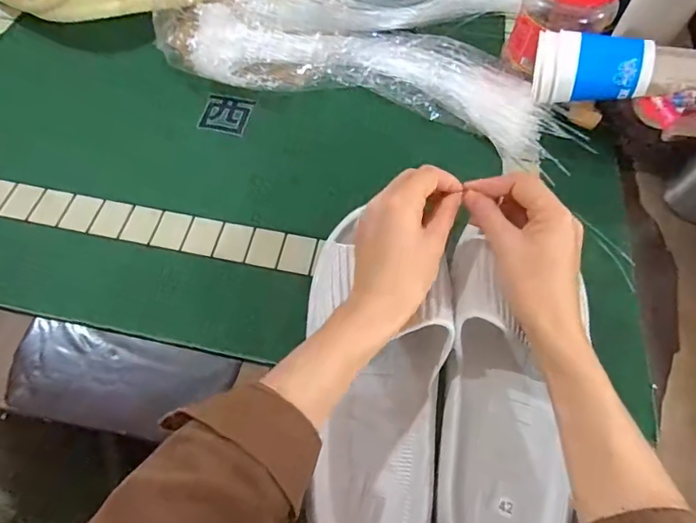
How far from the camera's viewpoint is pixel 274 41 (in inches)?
21.23

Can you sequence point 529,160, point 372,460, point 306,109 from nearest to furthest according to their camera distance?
point 372,460
point 529,160
point 306,109

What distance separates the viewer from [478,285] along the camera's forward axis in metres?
0.384

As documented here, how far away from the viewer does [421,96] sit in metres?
0.534

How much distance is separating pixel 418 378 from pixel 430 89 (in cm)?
31.8

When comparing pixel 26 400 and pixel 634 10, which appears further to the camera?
pixel 634 10

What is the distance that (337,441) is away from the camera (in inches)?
14.36

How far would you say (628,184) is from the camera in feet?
1.720

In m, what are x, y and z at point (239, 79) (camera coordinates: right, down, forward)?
(-0.121, -0.204, 0.528)

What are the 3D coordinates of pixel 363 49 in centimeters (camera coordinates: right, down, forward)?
(1.8, -24.4, 54.2)

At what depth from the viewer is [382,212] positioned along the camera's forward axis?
34.7cm

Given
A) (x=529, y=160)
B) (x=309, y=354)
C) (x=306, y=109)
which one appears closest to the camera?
(x=309, y=354)

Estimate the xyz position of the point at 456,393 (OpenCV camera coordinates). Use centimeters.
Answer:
(8.1, 9.8, 37.7)

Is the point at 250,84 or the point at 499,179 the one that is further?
the point at 250,84

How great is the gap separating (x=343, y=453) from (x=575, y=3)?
479 mm

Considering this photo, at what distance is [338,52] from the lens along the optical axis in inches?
21.41

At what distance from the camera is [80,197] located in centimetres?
48.3

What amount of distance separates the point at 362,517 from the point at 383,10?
0.590 metres

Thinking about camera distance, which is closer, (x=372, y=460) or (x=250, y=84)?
(x=372, y=460)

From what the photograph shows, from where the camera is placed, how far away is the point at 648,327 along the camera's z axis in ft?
1.440

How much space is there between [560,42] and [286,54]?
288 millimetres

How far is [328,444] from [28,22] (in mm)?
668

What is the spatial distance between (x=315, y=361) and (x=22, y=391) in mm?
254
